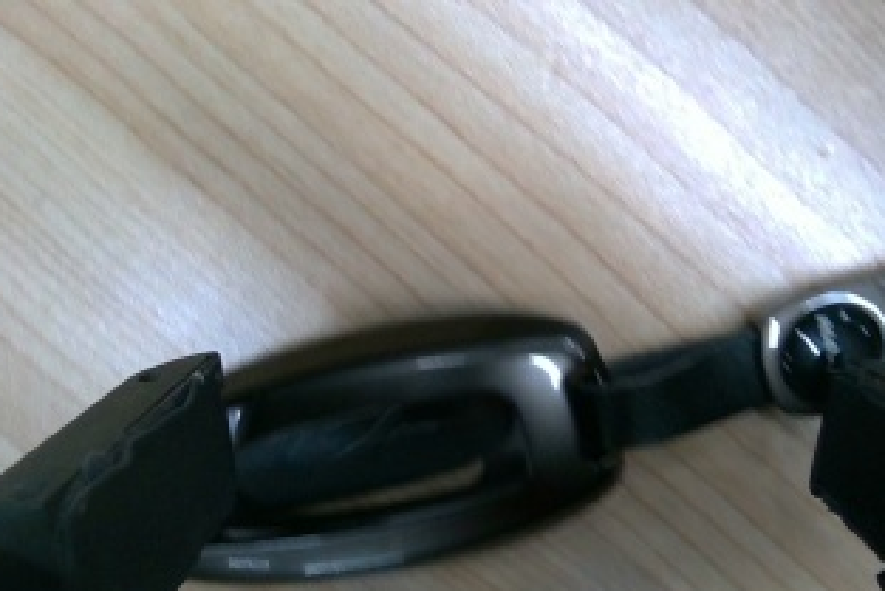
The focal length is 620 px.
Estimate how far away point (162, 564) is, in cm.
7.1
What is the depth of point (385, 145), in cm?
10.5
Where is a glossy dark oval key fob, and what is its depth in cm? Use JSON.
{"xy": [414, 448], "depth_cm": 11.1}
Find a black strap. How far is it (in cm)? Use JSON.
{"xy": [677, 388], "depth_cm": 10.3}
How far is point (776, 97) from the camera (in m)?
0.097
